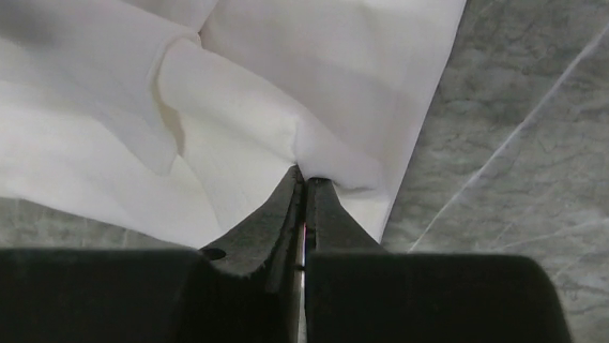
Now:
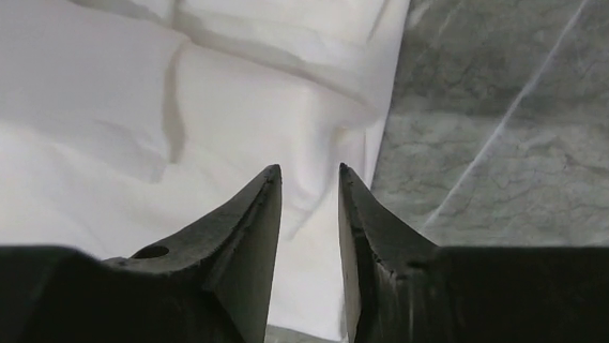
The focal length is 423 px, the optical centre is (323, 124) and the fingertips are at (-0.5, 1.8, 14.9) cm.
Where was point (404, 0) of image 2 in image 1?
out of view
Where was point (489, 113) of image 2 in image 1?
[545, 73]
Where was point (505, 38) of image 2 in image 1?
out of view
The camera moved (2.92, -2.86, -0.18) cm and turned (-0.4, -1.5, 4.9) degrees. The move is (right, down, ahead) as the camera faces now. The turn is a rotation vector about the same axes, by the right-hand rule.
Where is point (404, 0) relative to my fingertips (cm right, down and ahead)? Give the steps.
In image 1: out of view, so can't triangulate
Estimated depth ~ 17.5 cm
Right of the camera = (x - centre x) * depth / focal length = (404 - 323) * 17.5 / 423 = 3.4 cm
Down from the camera = (y - centre y) * depth / focal length = (0 - 124) * 17.5 / 423 = -5.1 cm
From the fingertips = (right, down, depth) - fingertips = (3.4, -5.1, 17.5) - (-0.5, 1.8, 14.9) = (3.9, -6.9, 2.6) cm
Between the fingers? no
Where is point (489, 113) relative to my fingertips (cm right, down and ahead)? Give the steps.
In image 1: (545, 73)
Lens distortion: small
Without the rotation = (545, 73) rotated by (0.4, 1.5, -4.9) degrees = (554, 50)
Parallax in x = 554 - 489 = 65 px
Pixels from centre = 554 - 323 = 231 px
Depth = (focal length * move right - pixels from centre * move ahead) / parallax = (423 * 2.92 - 231 * (-0.18)) / 65 = (1235.16 - (-41.58)) / 65 = 1276.74 / 65 = 19.6 cm
Right of the camera = (x - centre x) * depth / focal length = (489 - 323) * 19.6 / 423 = 7.7 cm
Down from the camera = (y - centre y) * depth / focal length = (113 - 124) * 19.6 / 423 = -0.5 cm
From the fingertips = (right, down, depth) - fingertips = (7.7, -0.5, 19.6) - (-0.5, 1.8, 14.9) = (8.2, -2.3, 4.7) cm
Between the fingers? no
